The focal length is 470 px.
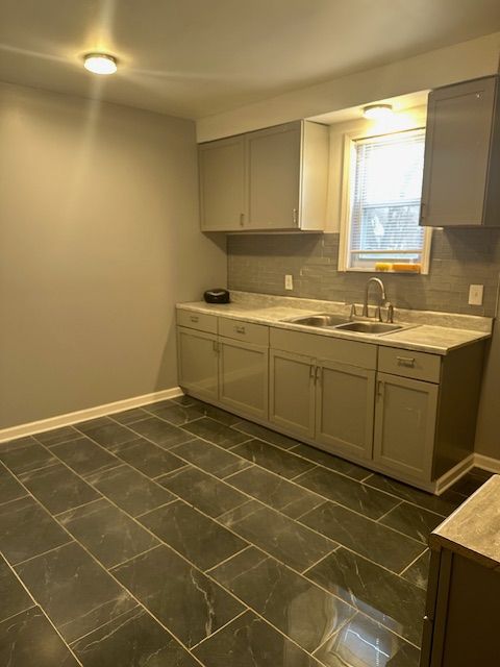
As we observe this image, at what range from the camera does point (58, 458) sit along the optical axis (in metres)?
3.12

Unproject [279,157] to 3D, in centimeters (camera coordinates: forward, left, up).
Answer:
(354, -22, 132)

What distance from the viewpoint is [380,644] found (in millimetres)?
1667

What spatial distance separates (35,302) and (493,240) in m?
3.09

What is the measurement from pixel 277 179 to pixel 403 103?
1.02 meters

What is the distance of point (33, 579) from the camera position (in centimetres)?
198

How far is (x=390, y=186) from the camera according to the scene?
3312mm

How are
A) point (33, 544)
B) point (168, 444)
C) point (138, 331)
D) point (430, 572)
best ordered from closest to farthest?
point (430, 572) < point (33, 544) < point (168, 444) < point (138, 331)

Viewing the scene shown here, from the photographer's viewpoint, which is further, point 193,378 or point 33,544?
point 193,378

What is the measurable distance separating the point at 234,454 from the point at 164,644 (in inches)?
60.2

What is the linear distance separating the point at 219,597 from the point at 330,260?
8.40 feet

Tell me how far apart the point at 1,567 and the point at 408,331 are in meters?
2.46

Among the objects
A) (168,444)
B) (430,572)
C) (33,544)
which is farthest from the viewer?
(168,444)

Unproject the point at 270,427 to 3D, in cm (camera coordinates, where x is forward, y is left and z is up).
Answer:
(356, -15, -71)

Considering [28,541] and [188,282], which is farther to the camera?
[188,282]

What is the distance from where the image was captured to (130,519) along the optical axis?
2424mm

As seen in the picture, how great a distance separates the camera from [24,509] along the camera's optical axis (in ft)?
8.24

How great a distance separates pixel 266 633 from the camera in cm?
171

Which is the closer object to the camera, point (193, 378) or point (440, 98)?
point (440, 98)

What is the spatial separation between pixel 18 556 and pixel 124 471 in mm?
851

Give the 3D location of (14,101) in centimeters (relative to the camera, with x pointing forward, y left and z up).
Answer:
(318, 159, 157)

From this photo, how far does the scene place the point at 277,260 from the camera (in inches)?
162

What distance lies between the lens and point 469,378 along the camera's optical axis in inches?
109
